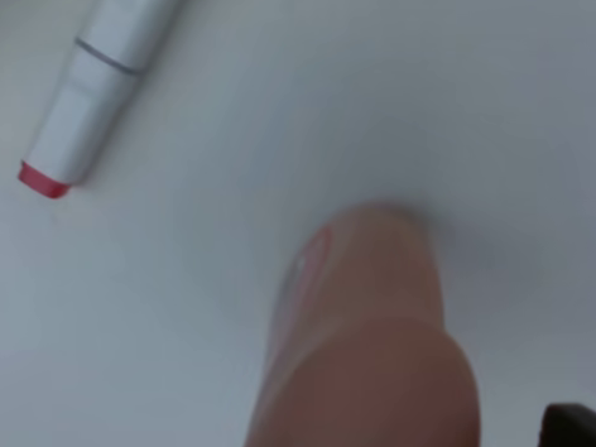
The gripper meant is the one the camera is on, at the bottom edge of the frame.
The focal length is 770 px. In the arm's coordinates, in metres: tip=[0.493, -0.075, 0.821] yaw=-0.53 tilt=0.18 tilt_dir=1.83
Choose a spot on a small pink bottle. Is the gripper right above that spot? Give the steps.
Small pink bottle: at (365, 388)
Going straight down, the gripper lands at: (232, 442)
Gap right in the picture ~ 0.018 m
Gap up in the picture ~ 0.012 m
Picture right, in the arm's axes = (cos(yaw), sin(yaw)) = (cos(-0.53), sin(-0.53)) = (0.863, -0.506)
Picture up, in the arm's axes = (-sin(yaw), cos(yaw)) = (0.506, 0.863)
Move = gap right * picture right + gap up * picture up = 0.018 * (0.863, -0.506) + 0.012 * (0.506, 0.863) = (0.022, 0.001) m
Goal = tip + move = (0.493, -0.075) + (0.022, 0.001) = (0.515, -0.074) m
Length of the move = sqrt(0.022**2 + 0.001**2) = 0.022 m
Lined up (within 0.02 m)? 0.022 >= 0.02, so no
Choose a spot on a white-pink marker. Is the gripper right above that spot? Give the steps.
White-pink marker: at (119, 59)
Going straight down, the gripper lands at: (232, 442)
Gap right in the picture ~ -0.033 m
Gap up in the picture ~ 0.056 m
Picture right, in the arm's axes = (cos(yaw), sin(yaw)) = (cos(-0.53), sin(-0.53)) = (0.863, -0.506)
Picture up, in the arm's axes = (-sin(yaw), cos(yaw)) = (0.506, 0.863)
Move = gap right * picture right + gap up * picture up = -0.033 * (0.863, -0.506) + 0.056 * (0.506, 0.863) = (0.000, 0.065) m
Goal = tip + move = (0.493, -0.075) + (0.000, 0.065) = (0.493, -0.010) m
Length of the move = sqrt(0.000**2 + 0.065**2) = 0.065 m
Lined up (within 0.02 m)? 0.065 >= 0.02, so no
